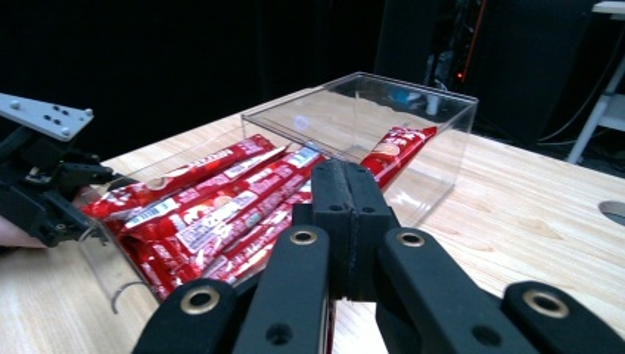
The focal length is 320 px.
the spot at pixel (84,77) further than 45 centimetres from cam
yep

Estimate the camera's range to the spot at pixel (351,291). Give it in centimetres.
8.3 centimetres

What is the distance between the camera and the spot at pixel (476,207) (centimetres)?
35.9 centimetres

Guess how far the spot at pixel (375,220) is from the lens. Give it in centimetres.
8.0 centimetres

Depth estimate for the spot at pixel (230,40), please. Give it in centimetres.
122.6 centimetres

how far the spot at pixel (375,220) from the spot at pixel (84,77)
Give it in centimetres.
112.7 centimetres

